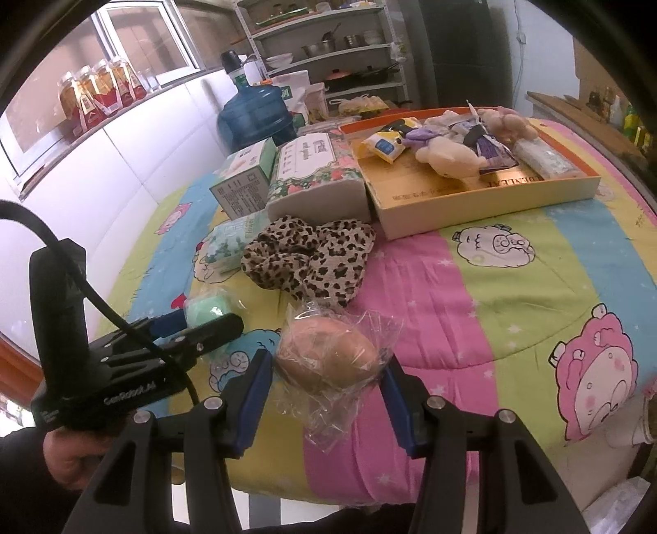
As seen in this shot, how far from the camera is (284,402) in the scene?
0.119 metres

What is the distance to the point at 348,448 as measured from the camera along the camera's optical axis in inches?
5.10

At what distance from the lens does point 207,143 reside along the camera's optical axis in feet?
2.391

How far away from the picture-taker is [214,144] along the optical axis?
77.3 centimetres

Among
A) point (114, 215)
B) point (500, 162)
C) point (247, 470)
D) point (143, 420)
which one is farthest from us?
point (114, 215)

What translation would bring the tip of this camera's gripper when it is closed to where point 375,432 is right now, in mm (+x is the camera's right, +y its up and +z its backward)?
(29, -51, -2)

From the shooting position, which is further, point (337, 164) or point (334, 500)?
point (337, 164)

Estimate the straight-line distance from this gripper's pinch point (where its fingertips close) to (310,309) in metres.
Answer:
0.027

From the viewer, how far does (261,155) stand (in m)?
0.242

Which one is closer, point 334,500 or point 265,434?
point 334,500

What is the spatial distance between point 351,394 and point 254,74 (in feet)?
6.360

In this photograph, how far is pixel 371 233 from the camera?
0.643 ft

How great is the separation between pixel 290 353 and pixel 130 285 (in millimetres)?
367

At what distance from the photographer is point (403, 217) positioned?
18.8cm

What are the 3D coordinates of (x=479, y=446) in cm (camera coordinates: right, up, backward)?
(5.2, -5.4, -6.0)

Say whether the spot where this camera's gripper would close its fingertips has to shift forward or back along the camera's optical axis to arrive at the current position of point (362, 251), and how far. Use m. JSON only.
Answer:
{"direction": "forward", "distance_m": 0.051}

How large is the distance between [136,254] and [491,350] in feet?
1.770

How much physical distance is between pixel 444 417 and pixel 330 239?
14.9 centimetres

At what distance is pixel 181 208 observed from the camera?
40.9 centimetres

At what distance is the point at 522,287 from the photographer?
0.148 m

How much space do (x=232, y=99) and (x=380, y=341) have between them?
1094mm

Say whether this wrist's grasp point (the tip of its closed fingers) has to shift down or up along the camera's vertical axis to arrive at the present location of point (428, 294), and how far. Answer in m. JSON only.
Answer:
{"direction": "up", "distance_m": 0.031}

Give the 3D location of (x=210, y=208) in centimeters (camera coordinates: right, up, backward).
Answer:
(-18.2, 12.3, -35.5)

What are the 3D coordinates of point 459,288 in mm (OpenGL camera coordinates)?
(98, -1, -166)

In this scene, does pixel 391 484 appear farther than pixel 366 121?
No

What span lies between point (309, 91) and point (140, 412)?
1.512 metres

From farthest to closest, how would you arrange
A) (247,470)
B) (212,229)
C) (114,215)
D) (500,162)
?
(114,215), (212,229), (500,162), (247,470)
